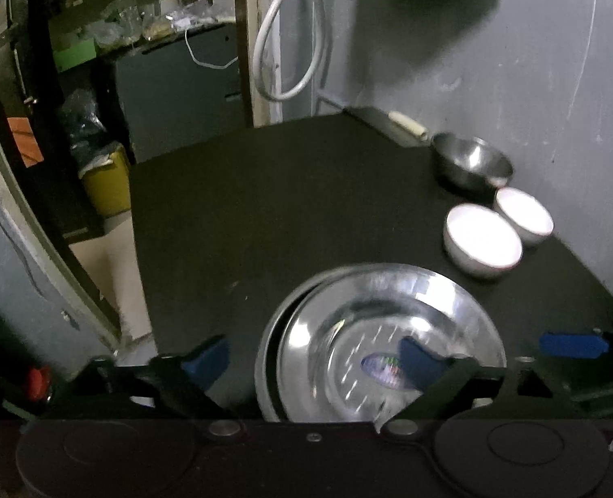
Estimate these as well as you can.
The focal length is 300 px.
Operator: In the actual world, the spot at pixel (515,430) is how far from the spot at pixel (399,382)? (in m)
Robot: 0.158 m
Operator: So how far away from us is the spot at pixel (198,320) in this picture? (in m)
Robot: 0.236 m
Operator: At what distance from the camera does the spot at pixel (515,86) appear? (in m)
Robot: 0.297 m
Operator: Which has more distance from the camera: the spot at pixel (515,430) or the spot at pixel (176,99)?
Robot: the spot at pixel (176,99)
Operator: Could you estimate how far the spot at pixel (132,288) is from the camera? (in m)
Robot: 1.155 m
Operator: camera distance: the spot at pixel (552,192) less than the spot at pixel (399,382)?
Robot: no
